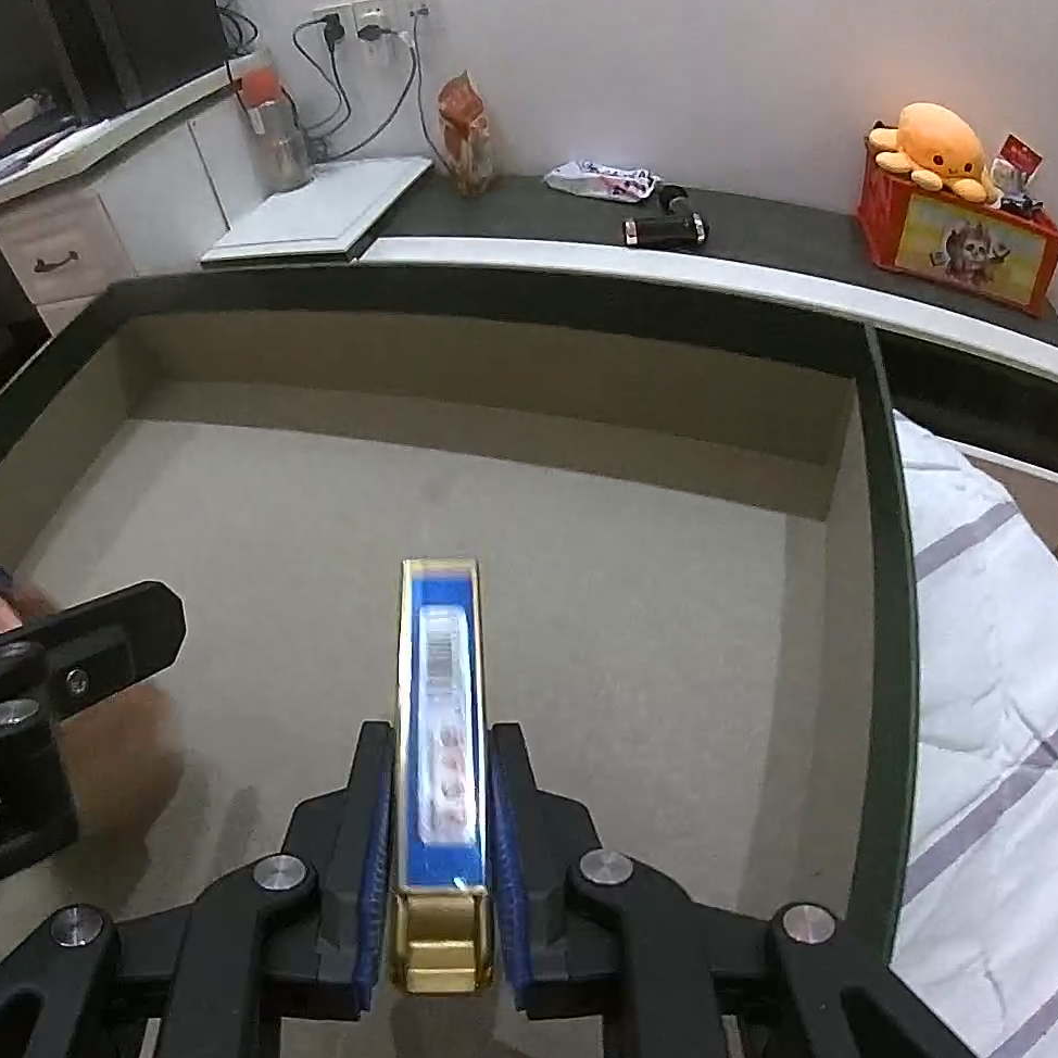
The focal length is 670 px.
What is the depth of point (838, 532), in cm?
15.6
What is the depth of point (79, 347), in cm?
23.2
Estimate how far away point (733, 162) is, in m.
0.916
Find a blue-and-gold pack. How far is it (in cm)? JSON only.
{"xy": [443, 704], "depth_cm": 10.9}
